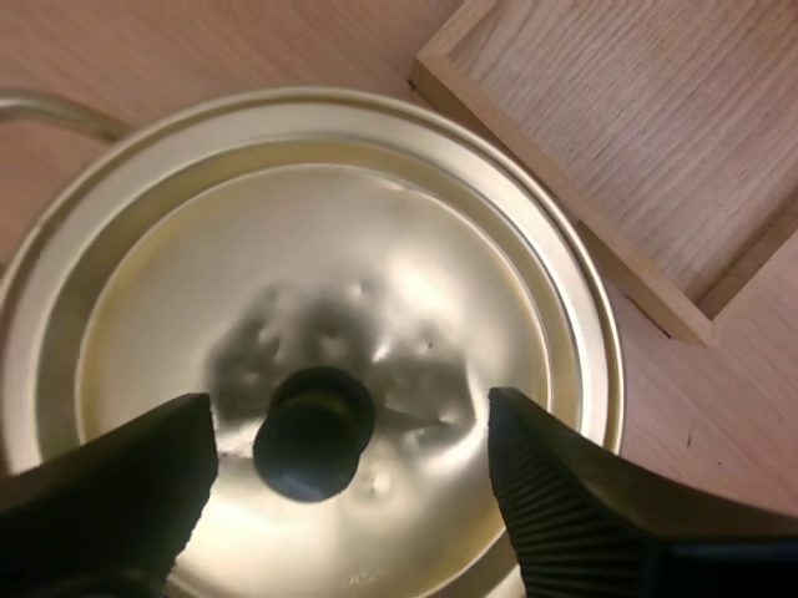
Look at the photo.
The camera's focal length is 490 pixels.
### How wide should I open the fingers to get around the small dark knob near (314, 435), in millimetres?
Approximately 22 millimetres.

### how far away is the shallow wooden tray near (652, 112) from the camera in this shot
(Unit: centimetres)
Approximately 19.6 centimetres.

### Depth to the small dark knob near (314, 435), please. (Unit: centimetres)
Approximately 10.1 centimetres.

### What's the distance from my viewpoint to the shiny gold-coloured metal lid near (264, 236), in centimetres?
Approximately 13.0 centimetres.

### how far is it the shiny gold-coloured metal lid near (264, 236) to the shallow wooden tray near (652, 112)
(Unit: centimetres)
Approximately 16.4 centimetres.

